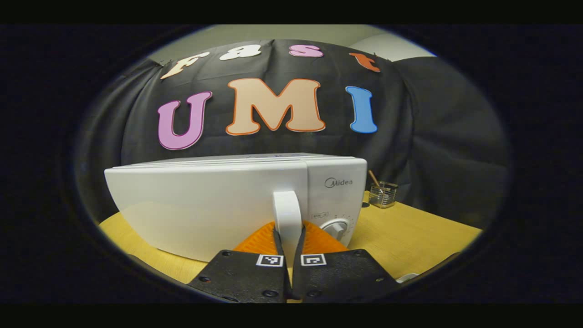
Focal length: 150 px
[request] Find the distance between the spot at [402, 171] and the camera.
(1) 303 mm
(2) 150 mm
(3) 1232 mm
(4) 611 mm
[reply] 4
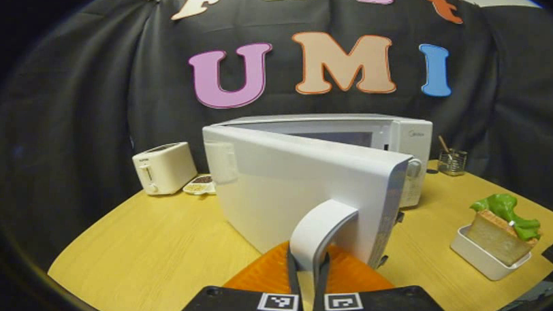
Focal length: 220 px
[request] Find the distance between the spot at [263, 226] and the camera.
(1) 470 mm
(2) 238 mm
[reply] 2
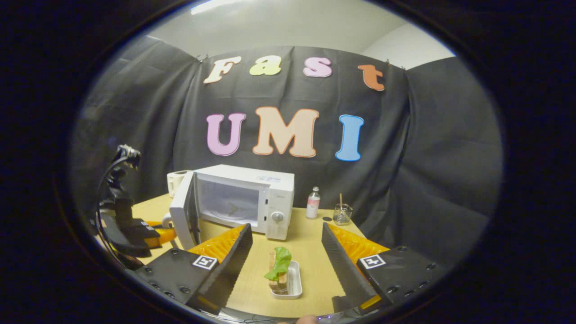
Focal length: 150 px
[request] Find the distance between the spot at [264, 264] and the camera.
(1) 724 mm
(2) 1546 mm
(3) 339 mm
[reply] 3
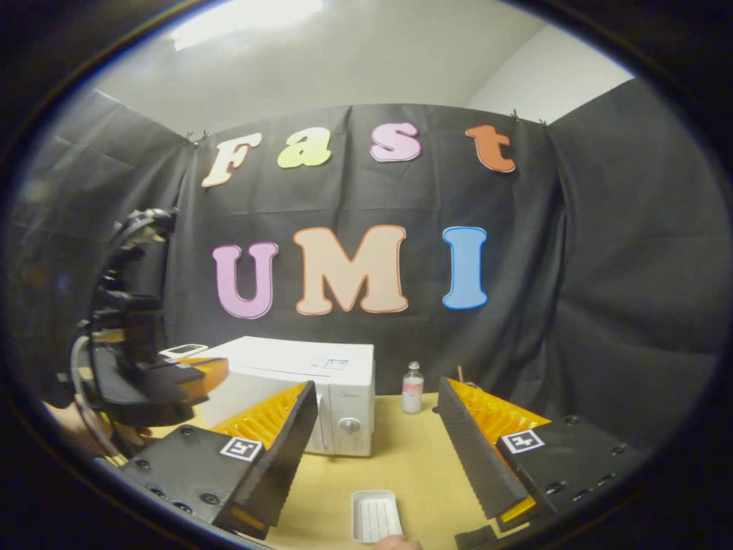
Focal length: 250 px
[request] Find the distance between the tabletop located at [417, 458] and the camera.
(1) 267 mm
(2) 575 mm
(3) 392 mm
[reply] 3
